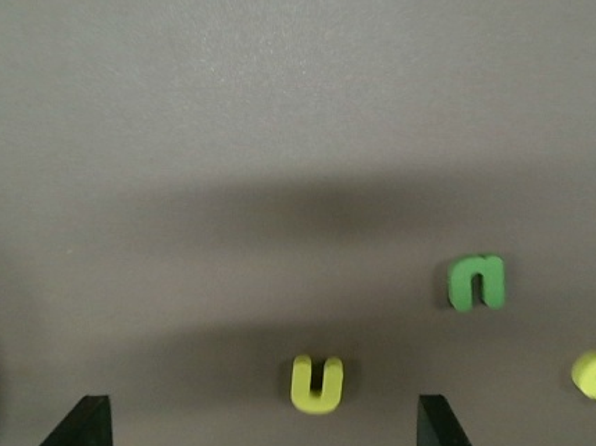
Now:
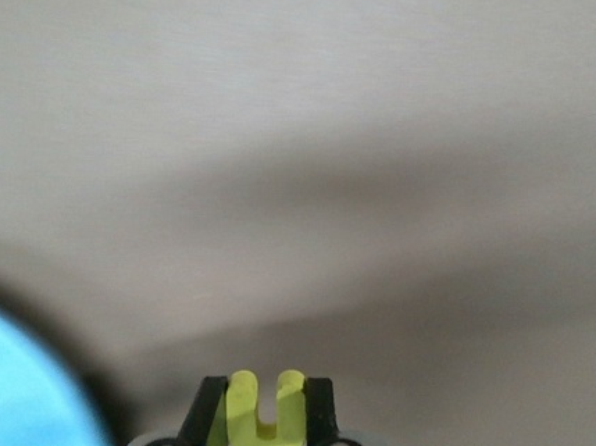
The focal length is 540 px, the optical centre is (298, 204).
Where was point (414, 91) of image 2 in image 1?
[279, 114]
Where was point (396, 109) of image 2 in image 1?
[262, 127]
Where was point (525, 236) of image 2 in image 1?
[353, 252]
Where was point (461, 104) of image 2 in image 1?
[316, 133]
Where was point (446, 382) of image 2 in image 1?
[271, 364]
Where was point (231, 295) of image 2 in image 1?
[99, 259]
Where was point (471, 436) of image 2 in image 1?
[286, 414]
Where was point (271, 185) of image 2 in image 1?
[148, 171]
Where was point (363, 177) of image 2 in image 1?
[226, 178]
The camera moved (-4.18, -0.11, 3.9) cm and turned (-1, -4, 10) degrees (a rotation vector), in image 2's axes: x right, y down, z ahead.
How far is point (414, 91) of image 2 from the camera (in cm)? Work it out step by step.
In image 1: (279, 114)
Lens distortion: small
Without the rotation = (279, 114) rotated by (1, 4, -10) degrees = (300, 106)
Parallax in x = 300 - 414 = -114 px
Pixels from centre = 300 - 298 = 2 px
Depth = (focal length * move right - pixels from centre * move ahead) / parallax = (540 * (-4.18) - 2 * 3.9) / (-114) = (-2257.2 - 7.8) / (-114) = -2265 / (-114) = 19.9 cm
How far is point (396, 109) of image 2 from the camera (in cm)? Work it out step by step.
In image 1: (262, 127)
Lens distortion: small
Without the rotation = (262, 127) rotated by (1, 4, -10) degrees = (286, 122)
Parallax in x = 286 - 396 = -110 px
Pixels from centre = 286 - 298 = -12 px
Depth = (focal length * move right - pixels from centre * move ahead) / parallax = (540 * (-4.18) - (-12) * 3.9) / (-110) = (-2257.2 - (-46.8)) / (-110) = -2210.4 / (-110) = 20.1 cm
